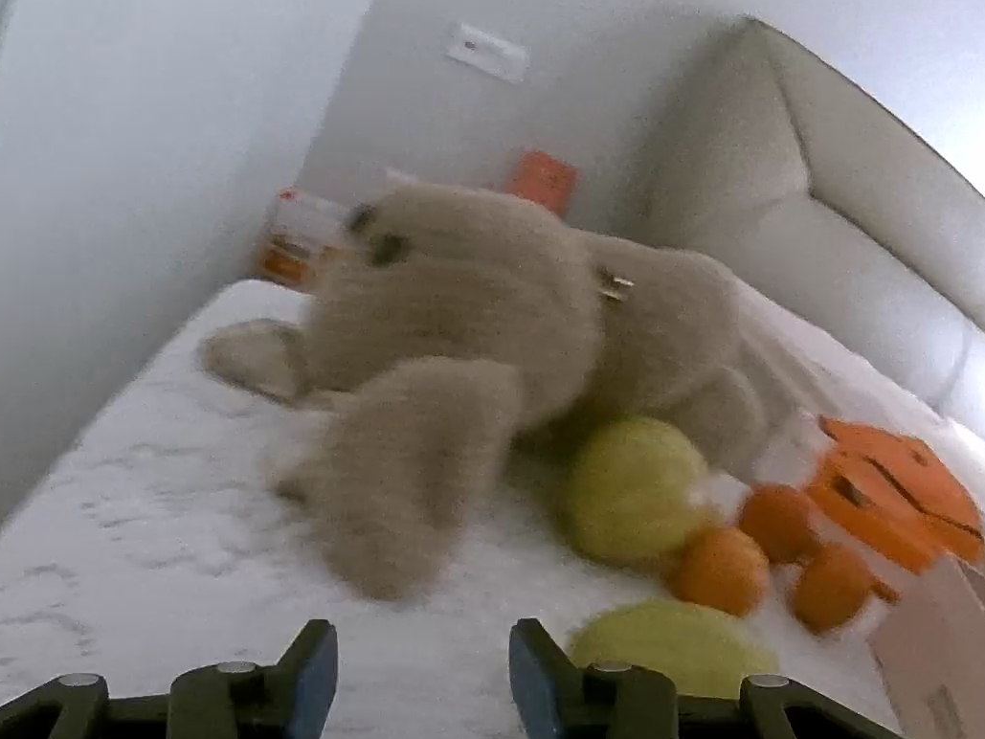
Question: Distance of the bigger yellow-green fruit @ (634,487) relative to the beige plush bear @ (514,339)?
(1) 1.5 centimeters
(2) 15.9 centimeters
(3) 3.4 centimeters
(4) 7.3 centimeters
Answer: (4) 7.3 centimeters

